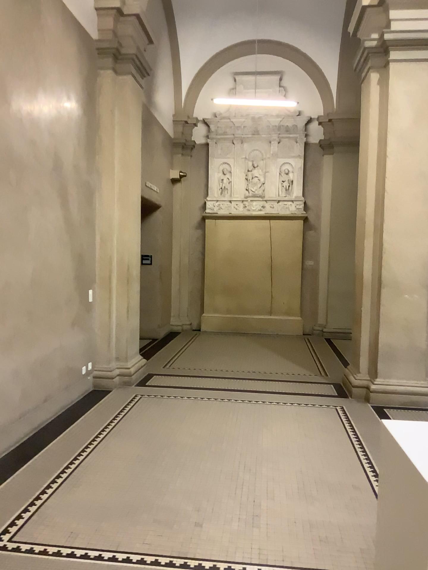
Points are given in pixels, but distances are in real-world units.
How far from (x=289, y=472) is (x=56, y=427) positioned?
2.17m

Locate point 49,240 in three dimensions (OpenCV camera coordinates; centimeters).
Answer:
(-160, -37, 462)

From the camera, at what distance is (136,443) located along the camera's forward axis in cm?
405

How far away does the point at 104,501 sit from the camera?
3.11 m

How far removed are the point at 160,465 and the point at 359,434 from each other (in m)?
1.90

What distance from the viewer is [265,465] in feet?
12.1

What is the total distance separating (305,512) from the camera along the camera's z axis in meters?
3.04

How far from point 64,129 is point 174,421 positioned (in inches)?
126

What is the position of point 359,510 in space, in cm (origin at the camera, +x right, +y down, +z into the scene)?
(95, 151, 309)

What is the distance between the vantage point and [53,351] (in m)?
4.81

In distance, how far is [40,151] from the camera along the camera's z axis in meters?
4.43

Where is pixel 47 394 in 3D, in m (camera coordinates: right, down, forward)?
(-1.64, 1.14, 4.68)

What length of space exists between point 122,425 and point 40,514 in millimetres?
1516

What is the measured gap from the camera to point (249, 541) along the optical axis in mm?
2732

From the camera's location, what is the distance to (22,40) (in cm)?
402

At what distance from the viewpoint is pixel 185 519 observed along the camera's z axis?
9.64ft
